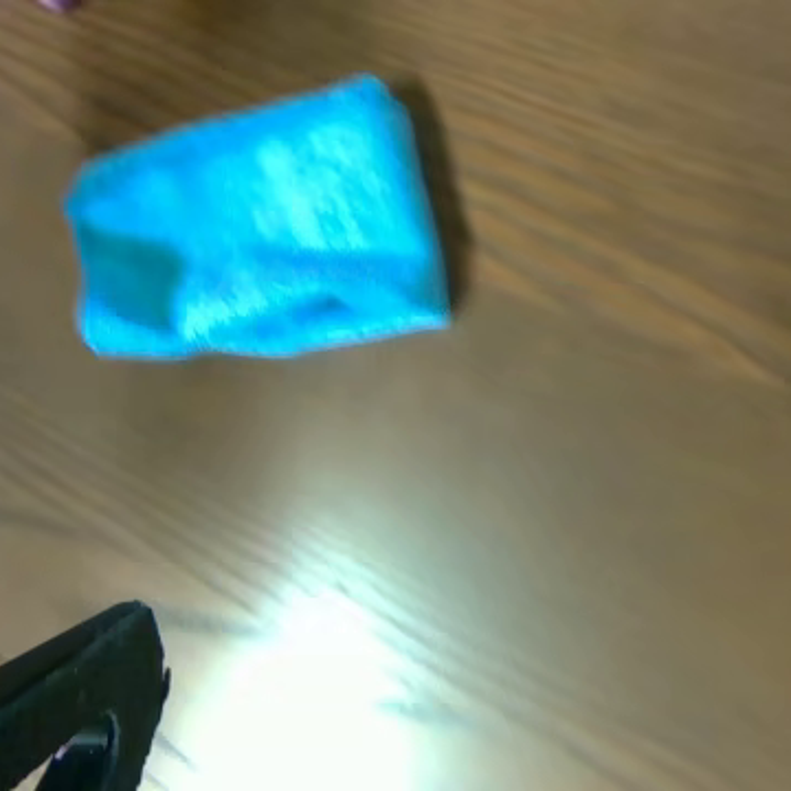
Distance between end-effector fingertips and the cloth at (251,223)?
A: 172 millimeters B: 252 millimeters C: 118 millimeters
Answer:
B
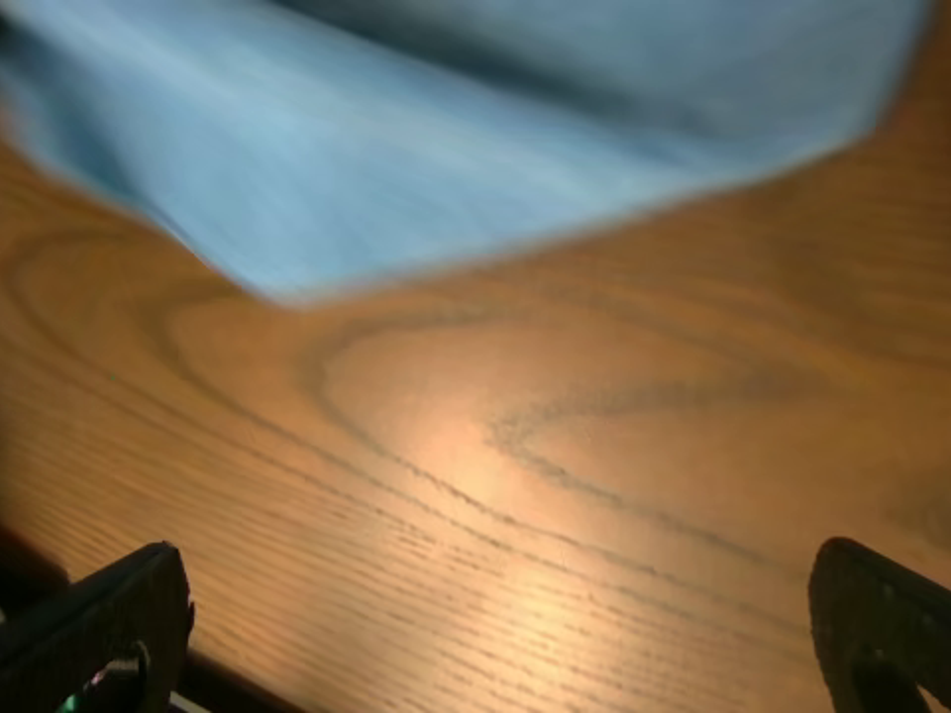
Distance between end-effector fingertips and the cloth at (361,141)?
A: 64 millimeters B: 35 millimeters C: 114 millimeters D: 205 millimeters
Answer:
D
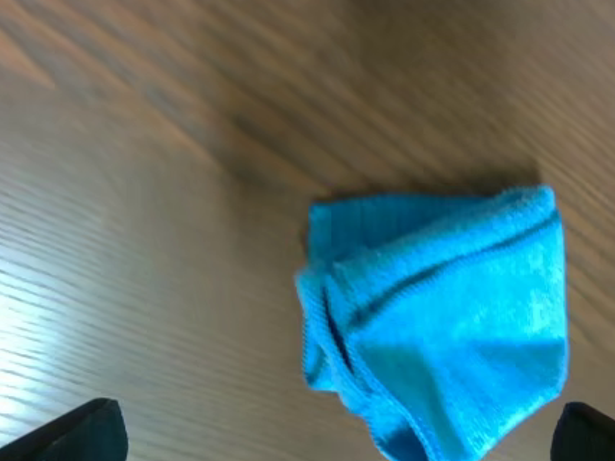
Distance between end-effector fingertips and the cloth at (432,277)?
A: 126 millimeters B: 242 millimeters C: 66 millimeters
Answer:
A
